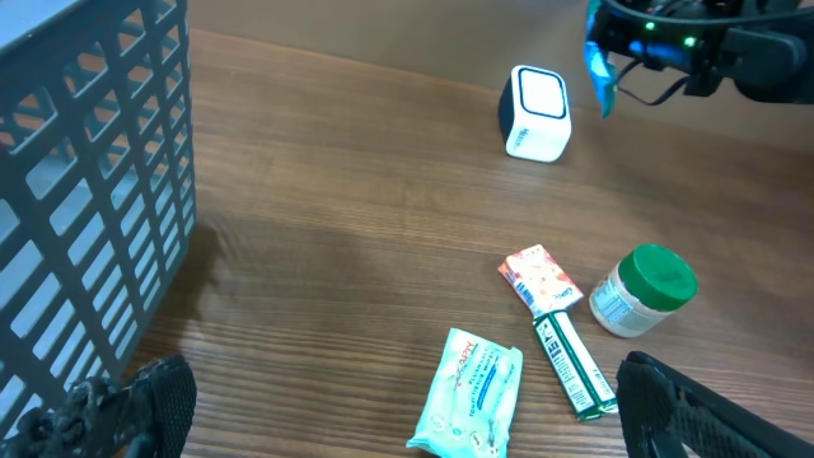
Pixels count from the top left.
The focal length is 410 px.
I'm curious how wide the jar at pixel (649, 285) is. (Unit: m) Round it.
About 0.06 m, judging by the image.
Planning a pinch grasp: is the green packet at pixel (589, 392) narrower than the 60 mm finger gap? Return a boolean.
True
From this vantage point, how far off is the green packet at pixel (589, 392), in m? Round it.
Looks like 0.36 m.
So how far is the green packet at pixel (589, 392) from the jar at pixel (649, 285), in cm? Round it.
It comes to 11 cm.
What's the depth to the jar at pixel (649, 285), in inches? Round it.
About 15 in from the camera.
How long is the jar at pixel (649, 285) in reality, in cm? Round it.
Approximately 10 cm.
